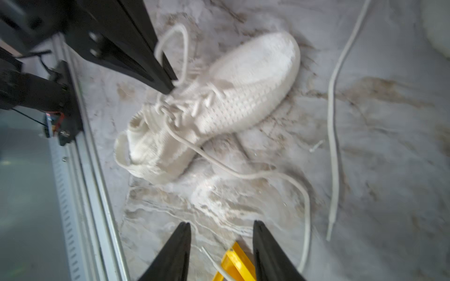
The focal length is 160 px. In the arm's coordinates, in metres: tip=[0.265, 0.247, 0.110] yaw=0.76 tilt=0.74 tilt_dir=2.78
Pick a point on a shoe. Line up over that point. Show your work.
Shoe: at (233, 95)
Going straight down, the gripper lands at: (252, 202)
Offset right in the image ≈ -0.008 m
Offset up in the image ≈ 0.104 m
Image right, in the arm's axes = (cos(yaw), sin(yaw)) = (cos(0.76), sin(0.76)) = (0.725, 0.689)
Image up, in the arm's axes = (-sin(yaw), cos(yaw)) = (-0.689, 0.725)
Move = offset right · image right + offset up · image up = -0.008 · (0.725, 0.689) + 0.104 · (-0.689, 0.725) = (-0.077, 0.070) m
Target = tip + move = (0.265, 0.247) + (-0.077, 0.070) = (0.188, 0.317) m
Distance to move = √((-0.077)² + 0.070²) = 0.104 m
Lined up to begin with (within 0.02 m)? 0.104 ≥ 0.02, so no
